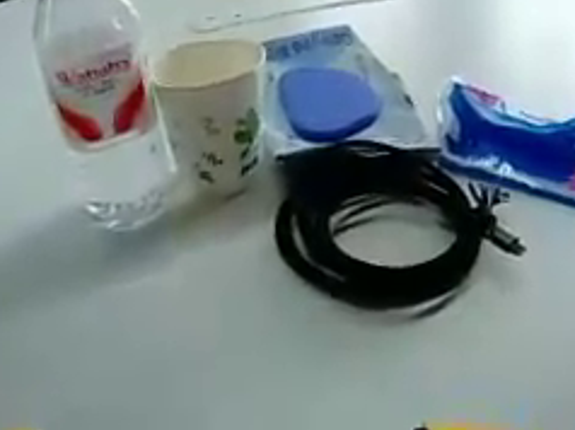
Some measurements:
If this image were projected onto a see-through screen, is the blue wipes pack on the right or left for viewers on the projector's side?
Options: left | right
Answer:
right
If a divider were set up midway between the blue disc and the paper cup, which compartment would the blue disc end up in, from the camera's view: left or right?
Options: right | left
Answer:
right
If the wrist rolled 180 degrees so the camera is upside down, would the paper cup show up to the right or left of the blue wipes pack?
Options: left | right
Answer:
right
